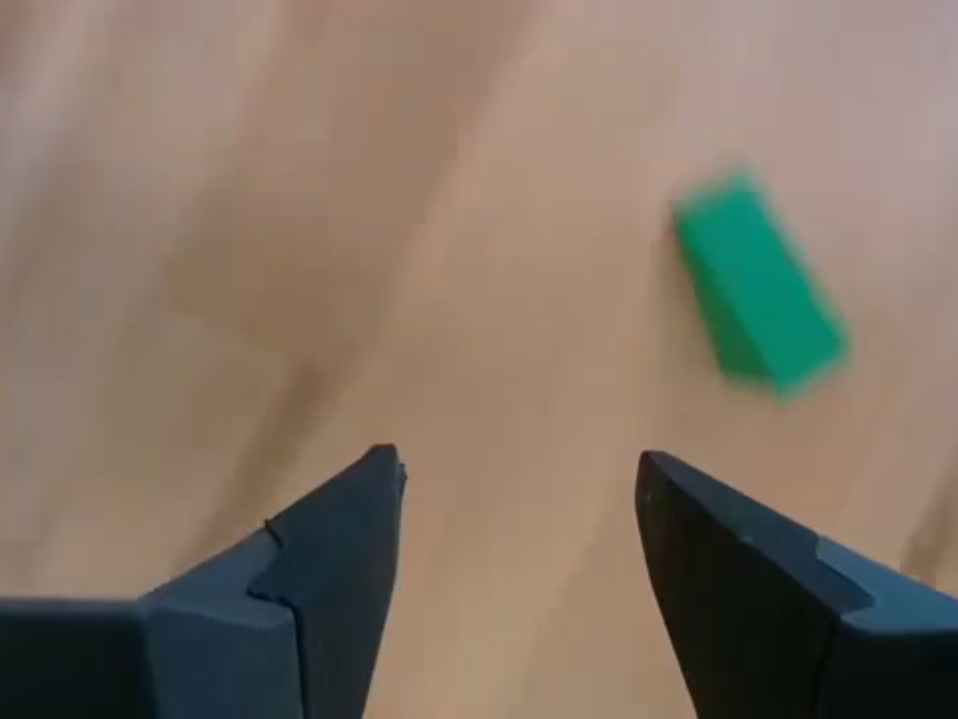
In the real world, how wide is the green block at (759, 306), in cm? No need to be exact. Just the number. 3
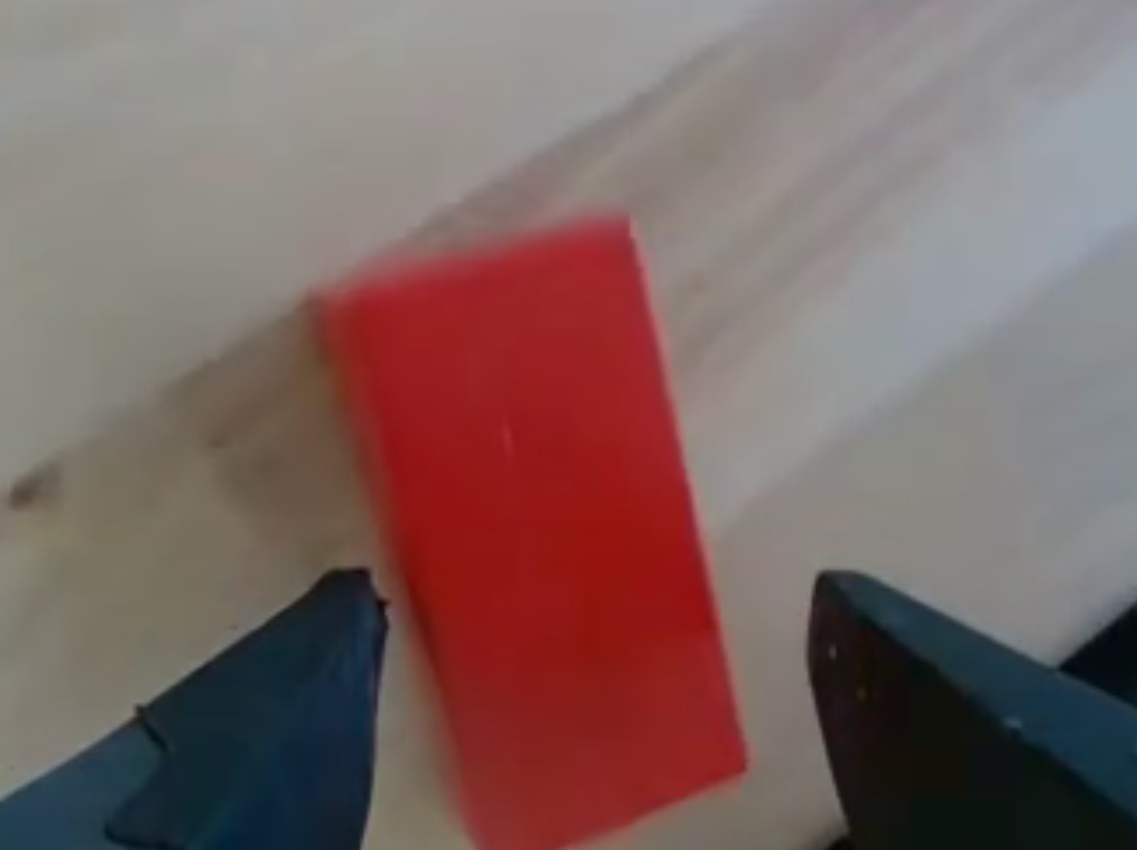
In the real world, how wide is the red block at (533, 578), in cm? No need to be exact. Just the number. 3
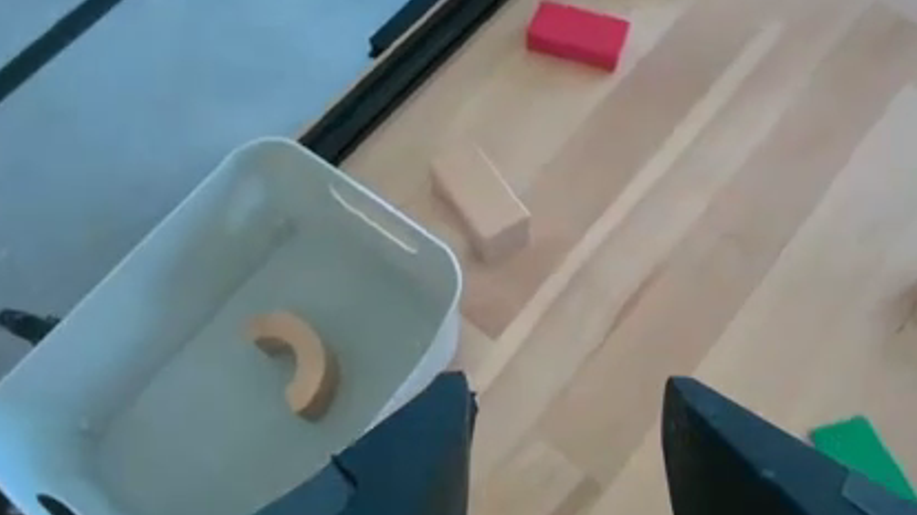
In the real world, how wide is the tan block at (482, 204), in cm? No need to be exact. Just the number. 3
